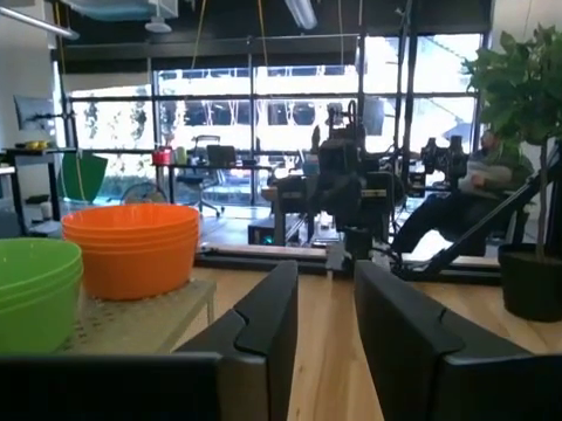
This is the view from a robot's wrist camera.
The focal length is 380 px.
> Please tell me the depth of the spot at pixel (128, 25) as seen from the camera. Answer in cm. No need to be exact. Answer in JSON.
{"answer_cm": 464}
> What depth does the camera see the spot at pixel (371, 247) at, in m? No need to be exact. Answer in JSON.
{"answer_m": 0.75}
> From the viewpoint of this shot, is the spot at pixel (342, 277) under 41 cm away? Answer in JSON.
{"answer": false}
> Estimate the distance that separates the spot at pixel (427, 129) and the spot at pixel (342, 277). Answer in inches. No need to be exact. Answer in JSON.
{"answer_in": 134}
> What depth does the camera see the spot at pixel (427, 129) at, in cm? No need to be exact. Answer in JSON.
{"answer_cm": 375}
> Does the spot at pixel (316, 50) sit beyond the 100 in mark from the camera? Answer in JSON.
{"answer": true}
